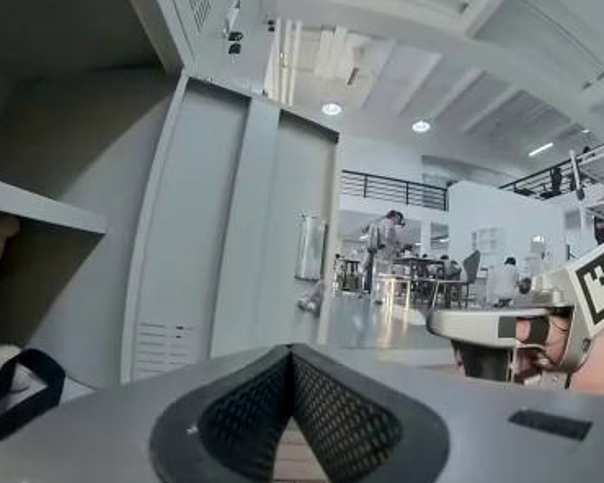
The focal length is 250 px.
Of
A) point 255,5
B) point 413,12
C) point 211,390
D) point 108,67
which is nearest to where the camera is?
point 211,390

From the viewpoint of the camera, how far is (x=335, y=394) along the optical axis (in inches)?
3.11

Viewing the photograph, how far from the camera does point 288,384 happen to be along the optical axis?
0.100 metres

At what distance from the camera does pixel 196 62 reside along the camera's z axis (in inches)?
11.42

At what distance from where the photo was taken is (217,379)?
77mm

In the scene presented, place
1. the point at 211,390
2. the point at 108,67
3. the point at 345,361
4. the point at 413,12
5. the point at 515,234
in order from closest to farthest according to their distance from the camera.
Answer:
the point at 211,390 → the point at 345,361 → the point at 108,67 → the point at 413,12 → the point at 515,234

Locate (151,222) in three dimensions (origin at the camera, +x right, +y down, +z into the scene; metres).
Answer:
(-0.177, -0.021, 0.259)

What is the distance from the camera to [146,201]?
246mm

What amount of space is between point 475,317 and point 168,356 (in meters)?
0.321

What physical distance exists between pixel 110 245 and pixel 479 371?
0.433 m

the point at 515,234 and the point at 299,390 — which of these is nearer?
the point at 299,390

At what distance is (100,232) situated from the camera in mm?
236

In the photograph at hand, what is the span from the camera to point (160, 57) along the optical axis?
22.6 centimetres

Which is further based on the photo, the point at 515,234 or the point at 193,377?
the point at 515,234

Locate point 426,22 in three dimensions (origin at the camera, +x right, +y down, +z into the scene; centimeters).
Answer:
(106.4, -178.1, 149.2)

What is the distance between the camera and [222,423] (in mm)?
65

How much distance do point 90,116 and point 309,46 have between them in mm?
5913

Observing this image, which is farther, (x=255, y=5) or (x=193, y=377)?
(x=255, y=5)

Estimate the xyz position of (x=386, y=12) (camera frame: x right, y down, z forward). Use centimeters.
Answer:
(69.6, -178.6, 145.2)

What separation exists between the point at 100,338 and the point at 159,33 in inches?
14.34

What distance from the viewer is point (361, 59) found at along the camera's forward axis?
15.562 feet

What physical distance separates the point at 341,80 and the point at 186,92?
642.4 centimetres

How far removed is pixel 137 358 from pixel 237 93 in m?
0.371
